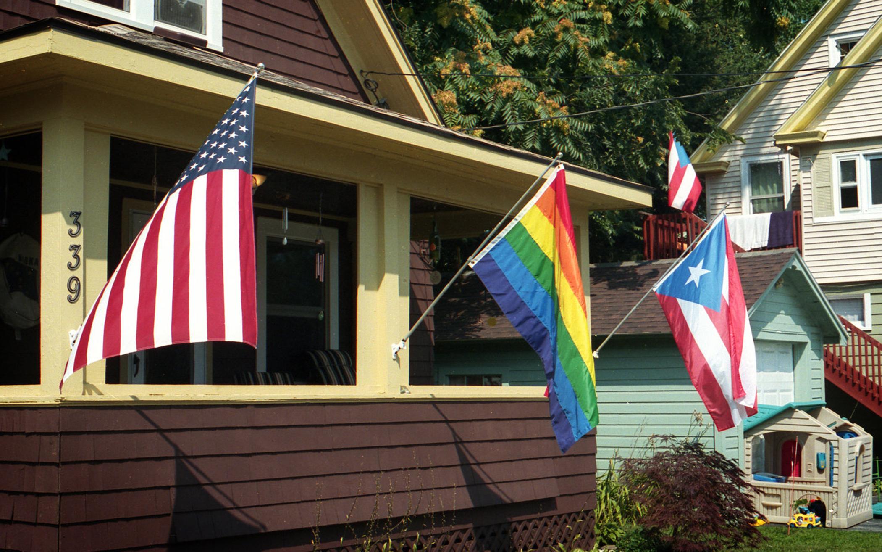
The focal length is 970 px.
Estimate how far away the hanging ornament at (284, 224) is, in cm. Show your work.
Opposite edges: (285, 207), (285, 245)
True span ≈ 34.0 cm
Span in pixels = 245 - 207 = 38 px
Depth = focal length × true span / span in pixels = 970 × 34.0 / 38 = 867.9 cm
